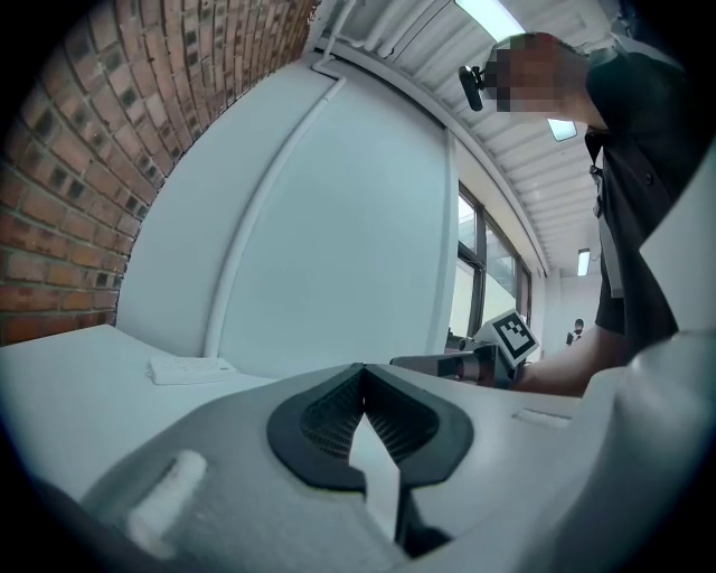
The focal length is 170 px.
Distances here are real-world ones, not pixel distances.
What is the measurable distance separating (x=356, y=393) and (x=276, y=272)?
0.510 metres

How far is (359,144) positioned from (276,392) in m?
0.972

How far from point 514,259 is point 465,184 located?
6.260 ft

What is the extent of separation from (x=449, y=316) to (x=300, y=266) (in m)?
0.761

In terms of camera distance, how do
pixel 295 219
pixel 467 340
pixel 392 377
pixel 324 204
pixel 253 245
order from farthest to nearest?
1. pixel 324 204
2. pixel 295 219
3. pixel 253 245
4. pixel 467 340
5. pixel 392 377

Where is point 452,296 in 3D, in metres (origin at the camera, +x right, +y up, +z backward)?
(0.500, -0.081, -0.848)

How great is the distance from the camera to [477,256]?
154.1cm

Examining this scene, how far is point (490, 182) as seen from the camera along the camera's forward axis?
4.714 feet

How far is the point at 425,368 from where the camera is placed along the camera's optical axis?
173 millimetres

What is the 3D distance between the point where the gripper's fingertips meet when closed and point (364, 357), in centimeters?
57.1

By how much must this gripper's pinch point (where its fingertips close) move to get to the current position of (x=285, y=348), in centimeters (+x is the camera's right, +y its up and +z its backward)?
(-25.1, -16.8, -39.6)

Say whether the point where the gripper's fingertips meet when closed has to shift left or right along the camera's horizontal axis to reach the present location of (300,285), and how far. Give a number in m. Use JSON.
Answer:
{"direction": "left", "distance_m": 0.208}

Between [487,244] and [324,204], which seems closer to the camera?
[324,204]

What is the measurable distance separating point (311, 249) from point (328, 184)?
285mm

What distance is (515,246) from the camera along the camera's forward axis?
2.276m

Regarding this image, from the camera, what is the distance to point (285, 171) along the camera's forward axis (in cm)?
54.6

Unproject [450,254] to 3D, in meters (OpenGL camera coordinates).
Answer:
(0.505, 0.149, -0.877)

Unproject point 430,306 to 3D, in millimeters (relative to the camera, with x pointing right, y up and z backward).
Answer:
(352, -126, -810)

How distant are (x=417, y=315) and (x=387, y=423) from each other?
29.08 inches

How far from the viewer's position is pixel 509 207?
5.344 ft

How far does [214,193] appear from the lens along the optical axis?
16.81 inches

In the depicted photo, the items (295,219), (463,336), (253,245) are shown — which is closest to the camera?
(253,245)

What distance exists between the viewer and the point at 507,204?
5.240 feet

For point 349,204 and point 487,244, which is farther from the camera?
point 487,244

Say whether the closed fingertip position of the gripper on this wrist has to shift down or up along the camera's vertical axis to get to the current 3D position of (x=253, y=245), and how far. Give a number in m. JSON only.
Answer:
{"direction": "up", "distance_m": 0.168}

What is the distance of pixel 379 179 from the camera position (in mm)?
736

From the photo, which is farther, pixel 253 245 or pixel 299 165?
pixel 299 165
